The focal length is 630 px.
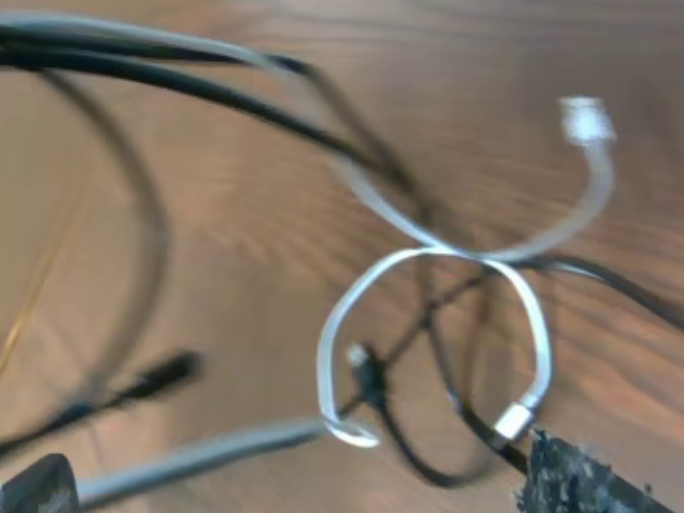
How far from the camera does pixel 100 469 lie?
0.577 m

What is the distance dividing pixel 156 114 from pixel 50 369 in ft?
1.148

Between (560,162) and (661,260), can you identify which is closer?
(661,260)

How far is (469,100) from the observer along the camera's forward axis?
415 mm

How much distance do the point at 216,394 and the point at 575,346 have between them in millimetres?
289

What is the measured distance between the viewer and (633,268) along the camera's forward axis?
0.304 m

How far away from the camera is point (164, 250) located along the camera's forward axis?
25.21 inches

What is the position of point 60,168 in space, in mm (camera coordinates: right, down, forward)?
(-407, -128, 872)

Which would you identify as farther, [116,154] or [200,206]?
[116,154]

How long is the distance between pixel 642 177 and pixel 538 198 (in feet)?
0.172

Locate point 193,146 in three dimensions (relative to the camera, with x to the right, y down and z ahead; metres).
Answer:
(-0.164, -0.120, 0.676)

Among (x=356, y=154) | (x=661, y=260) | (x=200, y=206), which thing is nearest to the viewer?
(x=661, y=260)

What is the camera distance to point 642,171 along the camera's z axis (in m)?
0.319

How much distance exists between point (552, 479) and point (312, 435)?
1.075 feet

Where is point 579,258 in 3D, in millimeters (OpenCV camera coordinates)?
(118, 1, 324)

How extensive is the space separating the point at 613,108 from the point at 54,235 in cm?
78.7

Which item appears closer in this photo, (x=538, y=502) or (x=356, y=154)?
(x=538, y=502)

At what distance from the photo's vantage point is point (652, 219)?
30.7 cm

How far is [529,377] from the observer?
12.52 inches

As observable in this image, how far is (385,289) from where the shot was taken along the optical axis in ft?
1.334

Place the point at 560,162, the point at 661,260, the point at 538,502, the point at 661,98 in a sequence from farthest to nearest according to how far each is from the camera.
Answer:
1. the point at 560,162
2. the point at 661,98
3. the point at 661,260
4. the point at 538,502

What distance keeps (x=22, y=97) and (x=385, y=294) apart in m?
0.668

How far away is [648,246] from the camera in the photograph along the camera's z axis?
30.3 cm
